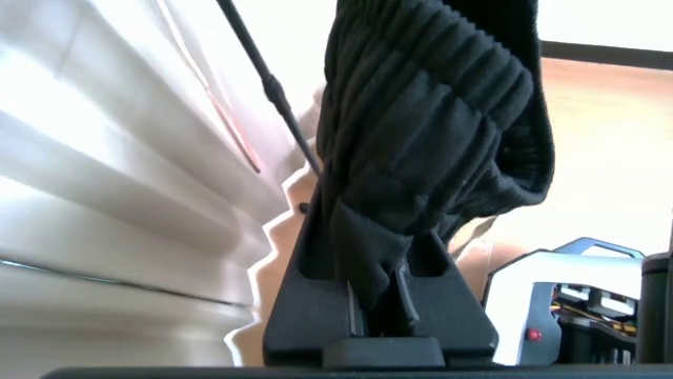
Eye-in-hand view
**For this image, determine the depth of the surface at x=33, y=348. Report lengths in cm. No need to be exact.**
61 cm

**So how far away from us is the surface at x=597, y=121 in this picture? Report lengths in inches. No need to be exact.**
52 in

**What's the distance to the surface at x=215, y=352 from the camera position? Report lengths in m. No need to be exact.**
1.17 m

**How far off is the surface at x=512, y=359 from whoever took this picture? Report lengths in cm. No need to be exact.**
86 cm

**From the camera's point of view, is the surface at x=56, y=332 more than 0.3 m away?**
Yes

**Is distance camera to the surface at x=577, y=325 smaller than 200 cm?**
Yes

